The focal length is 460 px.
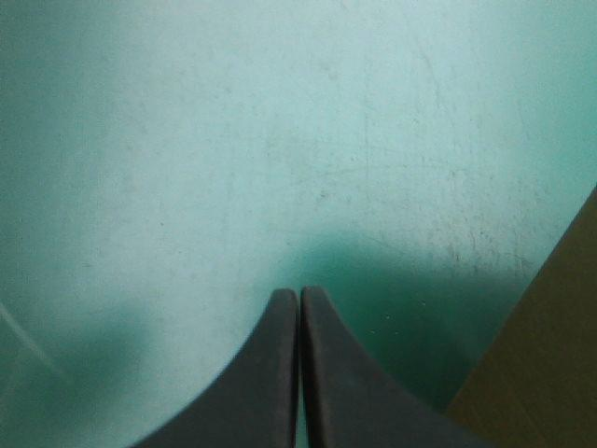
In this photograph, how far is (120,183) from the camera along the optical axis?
0.695ft

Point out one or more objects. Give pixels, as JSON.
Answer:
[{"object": "box", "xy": [541, 355]}]

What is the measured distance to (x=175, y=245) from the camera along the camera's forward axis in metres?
0.218

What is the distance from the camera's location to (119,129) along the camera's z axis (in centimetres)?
21.7

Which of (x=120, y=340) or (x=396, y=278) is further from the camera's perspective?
(x=396, y=278)

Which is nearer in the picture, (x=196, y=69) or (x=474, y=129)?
(x=196, y=69)

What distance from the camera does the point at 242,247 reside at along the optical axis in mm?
234

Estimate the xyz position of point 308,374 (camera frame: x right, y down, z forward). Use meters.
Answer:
(0.003, 0.036, 0.095)

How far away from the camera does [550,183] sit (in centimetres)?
37.6

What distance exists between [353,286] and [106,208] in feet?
0.448

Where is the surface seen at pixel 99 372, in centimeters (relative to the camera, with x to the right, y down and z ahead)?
(-8.0, 7.1, 19.2)

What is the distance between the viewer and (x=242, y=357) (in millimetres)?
84

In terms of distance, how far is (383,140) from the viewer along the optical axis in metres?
0.297

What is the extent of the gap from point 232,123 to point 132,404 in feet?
0.463

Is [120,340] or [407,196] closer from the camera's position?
[120,340]

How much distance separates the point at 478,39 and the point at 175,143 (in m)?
0.268

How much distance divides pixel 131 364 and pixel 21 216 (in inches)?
3.00

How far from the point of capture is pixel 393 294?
10.81 inches
